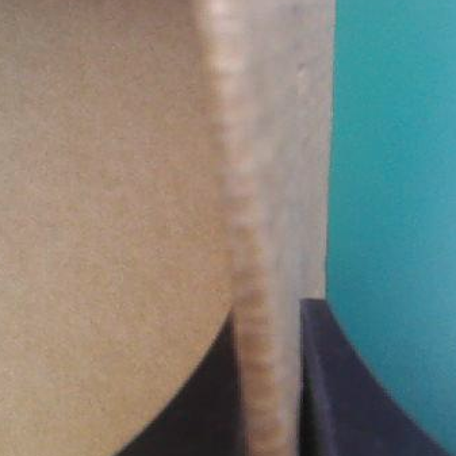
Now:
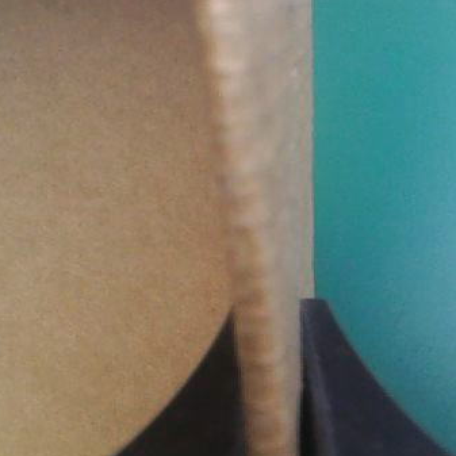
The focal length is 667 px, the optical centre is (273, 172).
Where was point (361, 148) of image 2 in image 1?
[372, 145]
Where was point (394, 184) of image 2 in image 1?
[404, 177]
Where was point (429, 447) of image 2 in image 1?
on the gripper
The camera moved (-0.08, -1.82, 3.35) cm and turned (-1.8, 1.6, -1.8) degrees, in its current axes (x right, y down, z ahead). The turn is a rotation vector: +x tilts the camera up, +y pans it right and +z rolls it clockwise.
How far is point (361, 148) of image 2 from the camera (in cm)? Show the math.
Match in image 1: (372, 145)
Lens distortion: small
Corrected for the turn = (372, 145) rotated by (1.8, -1.6, 1.8) degrees = (354, 127)
Parallax in y = 127 - 148 = -21 px
Pixels from centre = 127 - 172 = -45 px
Depth = (focal length * move down - pixels from centre * move ahead) / parallax = (667 * (-1.82) - (-45) * 3.35) / (-21) = (-1213.94 - (-150.75)) / (-21) = -1063.19 / (-21) = 50.6 cm
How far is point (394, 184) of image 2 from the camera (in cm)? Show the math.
Match in image 1: (404, 177)
Lens distortion: small
Corrected for the turn = (404, 177) rotated by (1.8, -1.6, 1.8) degrees = (385, 160)
Parallax in y = 160 - 184 = -24 px
Pixels from centre = 160 - 172 = -12 px
Depth = (focal length * move down - pixels from centre * move ahead) / parallax = (667 * (-1.82) - (-12) * 3.35) / (-24) = (-1213.94 - (-40.2)) / (-24) = -1173.74 / (-24) = 48.9 cm
